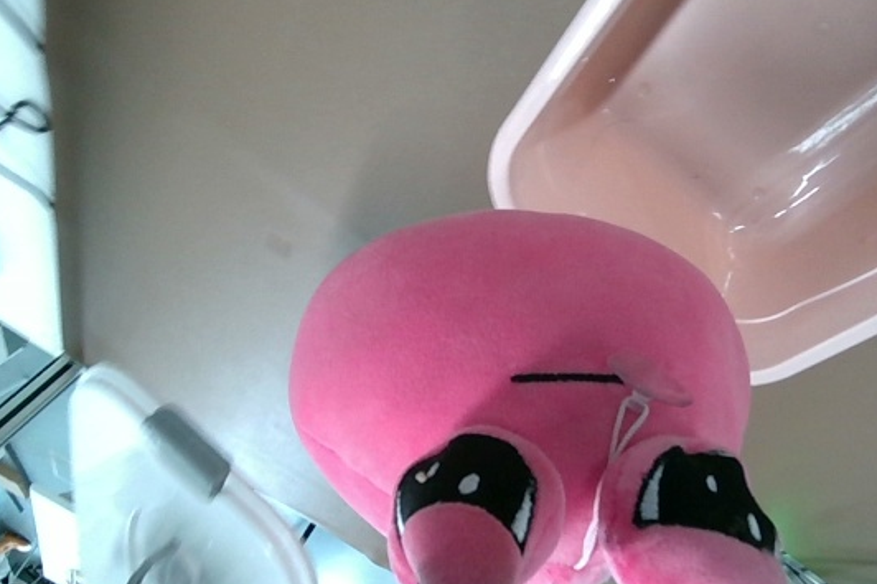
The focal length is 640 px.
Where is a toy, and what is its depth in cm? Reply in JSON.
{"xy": [520, 385], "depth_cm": 17.2}
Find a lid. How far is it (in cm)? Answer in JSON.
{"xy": [154, 487], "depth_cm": 44.4}
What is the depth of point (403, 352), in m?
0.178
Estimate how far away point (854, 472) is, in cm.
64.5
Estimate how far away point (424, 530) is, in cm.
13.7
